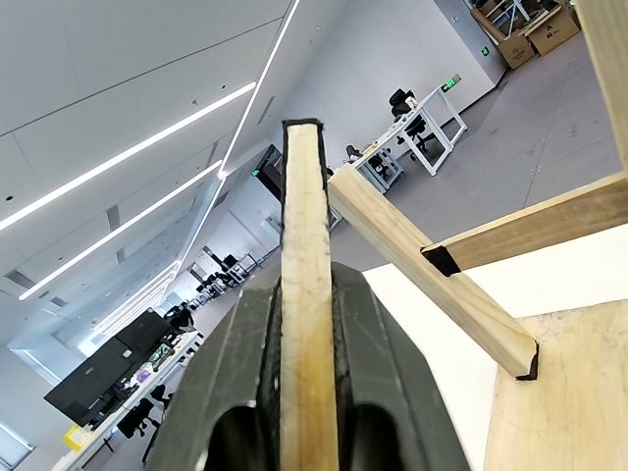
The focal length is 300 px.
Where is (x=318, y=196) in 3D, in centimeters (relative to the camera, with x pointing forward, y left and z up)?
(9.0, -0.3, 1.7)

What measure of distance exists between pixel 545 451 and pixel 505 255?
0.410 feet

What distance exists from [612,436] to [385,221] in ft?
0.614

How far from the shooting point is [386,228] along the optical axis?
0.234m

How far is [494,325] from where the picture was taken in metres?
0.231

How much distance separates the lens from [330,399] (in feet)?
0.221

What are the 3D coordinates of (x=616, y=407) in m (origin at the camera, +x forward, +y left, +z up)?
(0.175, -0.184, -0.092)

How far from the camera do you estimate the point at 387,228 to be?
0.235 meters

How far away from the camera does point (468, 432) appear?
0.259 meters

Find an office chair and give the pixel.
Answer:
[400,101]

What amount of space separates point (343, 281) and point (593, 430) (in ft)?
0.700

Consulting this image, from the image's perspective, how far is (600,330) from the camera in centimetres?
21.6

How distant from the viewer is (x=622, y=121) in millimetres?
124

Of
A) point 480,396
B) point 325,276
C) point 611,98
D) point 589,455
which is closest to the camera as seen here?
point 325,276

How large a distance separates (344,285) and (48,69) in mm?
2966

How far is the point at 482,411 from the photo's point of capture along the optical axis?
0.264 metres

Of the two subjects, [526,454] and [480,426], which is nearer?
[526,454]

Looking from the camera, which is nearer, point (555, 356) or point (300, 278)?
point (300, 278)
